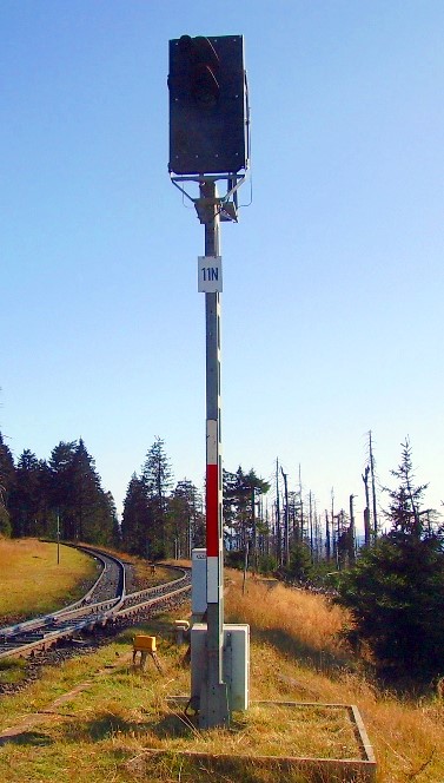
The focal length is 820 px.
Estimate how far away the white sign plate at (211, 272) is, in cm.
820.3
